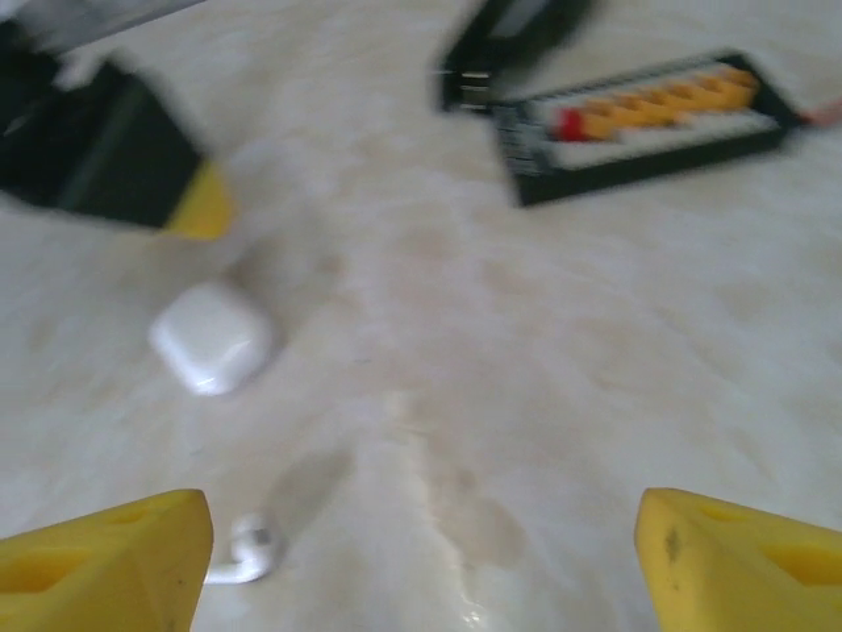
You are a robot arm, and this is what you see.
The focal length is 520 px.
Question: If you cut the photo in half but wanted to keep the black connector board at pixel x=550, y=170, which half would you keep, left or right?
A. left
B. right
Answer: B.

Question: Should a person facing the camera turn left to look at the earbud at pixel x=255, y=539?
A. yes
B. no
Answer: B.

